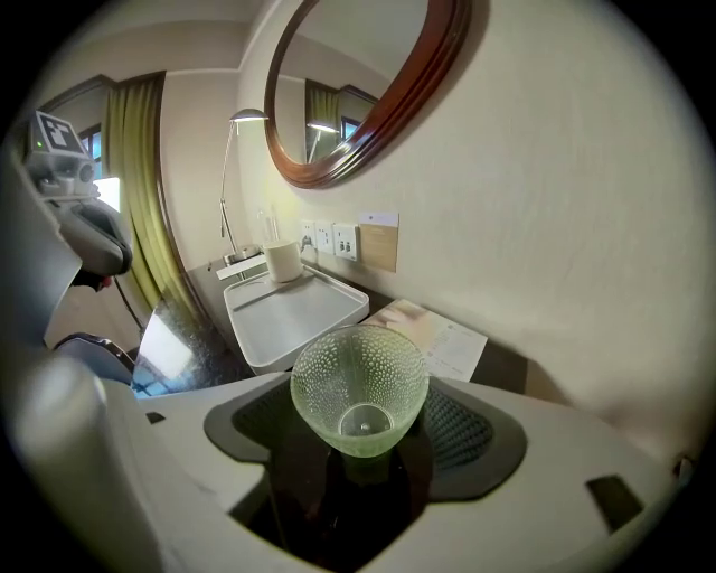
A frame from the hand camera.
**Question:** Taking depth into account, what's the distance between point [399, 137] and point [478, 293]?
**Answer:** 297 millimetres

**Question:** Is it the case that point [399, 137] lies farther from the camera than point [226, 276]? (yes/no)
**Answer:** no

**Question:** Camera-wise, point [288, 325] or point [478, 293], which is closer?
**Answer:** point [478, 293]

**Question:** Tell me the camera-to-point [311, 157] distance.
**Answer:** 381 millimetres

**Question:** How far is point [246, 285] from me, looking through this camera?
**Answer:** 396 millimetres

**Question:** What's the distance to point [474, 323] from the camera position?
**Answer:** 259 millimetres

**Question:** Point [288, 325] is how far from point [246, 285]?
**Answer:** 220 millimetres

